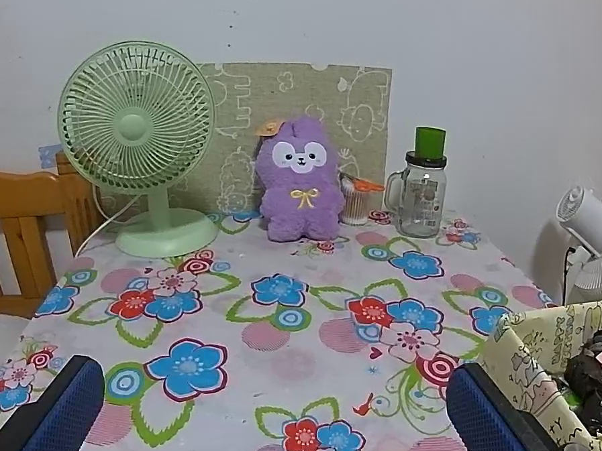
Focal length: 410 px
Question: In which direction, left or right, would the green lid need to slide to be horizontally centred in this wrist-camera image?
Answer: Left.

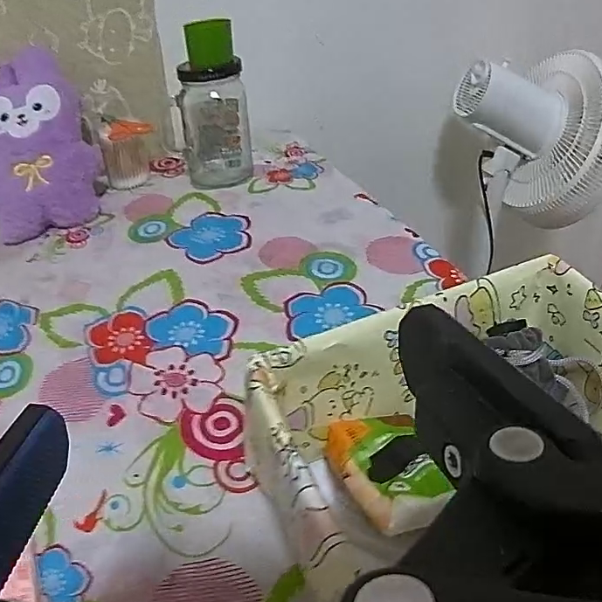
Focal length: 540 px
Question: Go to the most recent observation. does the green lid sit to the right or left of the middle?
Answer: Left.

